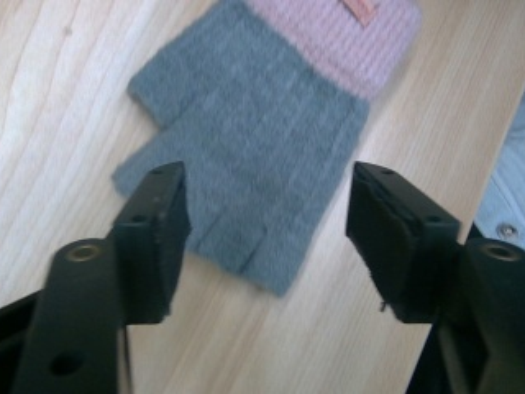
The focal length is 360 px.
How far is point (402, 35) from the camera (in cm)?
20.0
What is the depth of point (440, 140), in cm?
19.8
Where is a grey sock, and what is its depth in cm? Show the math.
Location: (264, 127)
Endpoints: (145, 69), (322, 210)
Span in pixels = √((322 − 145)² + (210 − 69)²) = 226 px
Physical span ≈ 11.3 cm
Distance from the camera = focal length × physical span ÷ span in pixels = 360 × 11.3 ÷ 226 = 18.0 cm
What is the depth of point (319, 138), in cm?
18.5
